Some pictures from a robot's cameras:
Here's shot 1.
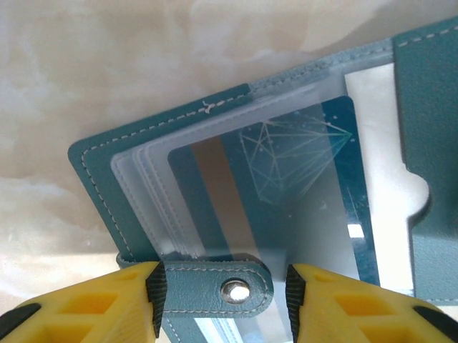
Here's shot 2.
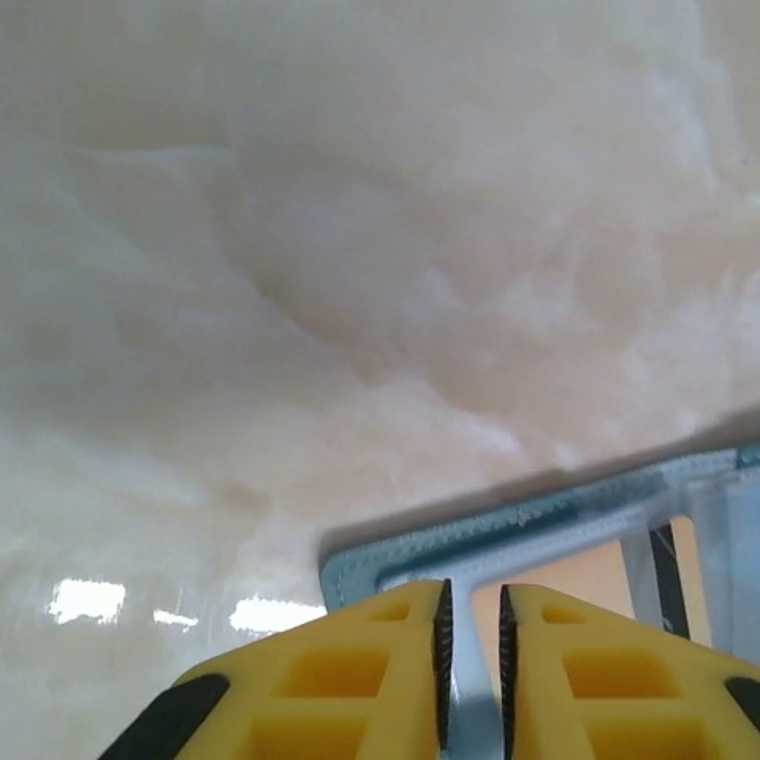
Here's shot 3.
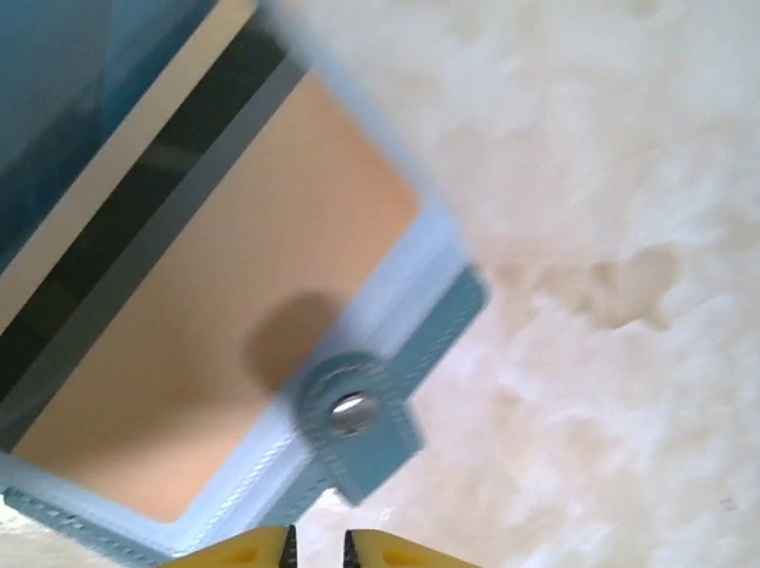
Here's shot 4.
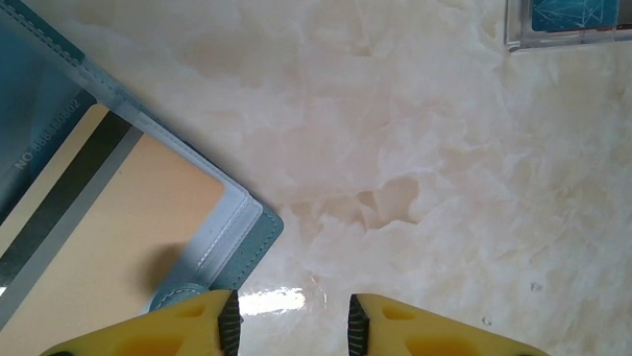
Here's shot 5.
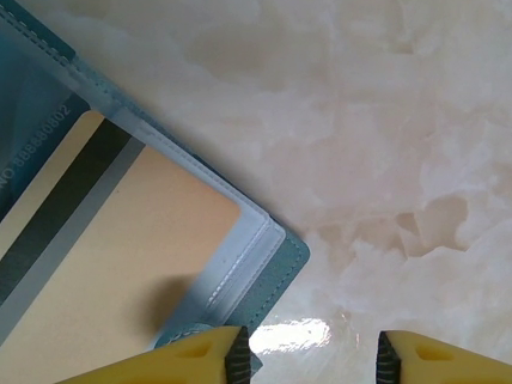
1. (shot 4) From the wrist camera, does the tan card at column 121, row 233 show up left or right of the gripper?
Left
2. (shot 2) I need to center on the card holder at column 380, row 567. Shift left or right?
Left
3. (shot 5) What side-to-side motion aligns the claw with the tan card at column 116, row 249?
Left by 5.6 centimetres
